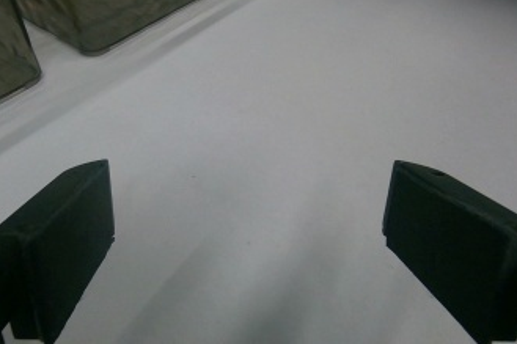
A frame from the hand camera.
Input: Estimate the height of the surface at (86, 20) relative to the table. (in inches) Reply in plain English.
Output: It's 0.9 inches up.
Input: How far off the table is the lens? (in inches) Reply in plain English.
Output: The camera is at 5.0 inches.
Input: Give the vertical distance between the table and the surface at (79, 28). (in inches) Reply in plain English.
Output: Its height is 0.7 inches.
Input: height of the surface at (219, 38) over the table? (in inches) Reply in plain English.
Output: Its height is 0.0 inches.
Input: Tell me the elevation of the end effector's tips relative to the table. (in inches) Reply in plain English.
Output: The drop is 1.4 inches.
